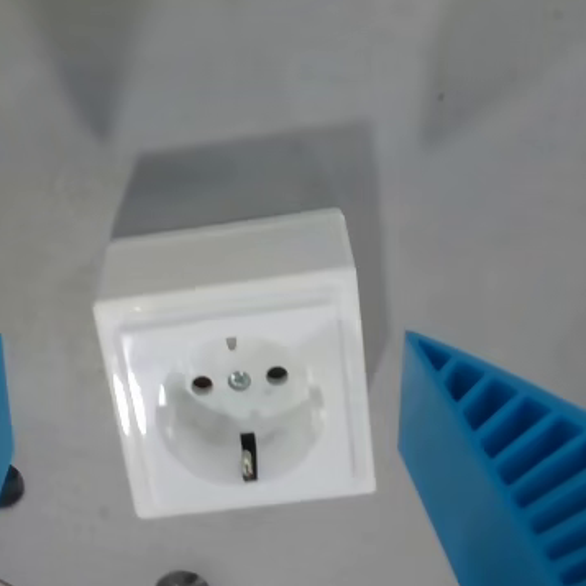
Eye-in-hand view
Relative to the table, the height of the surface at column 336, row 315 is 4.9 cm.
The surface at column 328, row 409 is 4.8 cm above the table.
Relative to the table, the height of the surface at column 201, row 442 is 4.2 cm.
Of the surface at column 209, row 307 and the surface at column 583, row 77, the surface at column 209, row 307 is higher.
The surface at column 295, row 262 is 3.7 cm above the table.
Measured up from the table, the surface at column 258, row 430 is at 3.6 cm.
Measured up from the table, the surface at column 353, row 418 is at 4.8 cm.
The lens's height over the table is 25.7 cm.
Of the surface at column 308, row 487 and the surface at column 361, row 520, the surface at column 361, row 520 is lower.
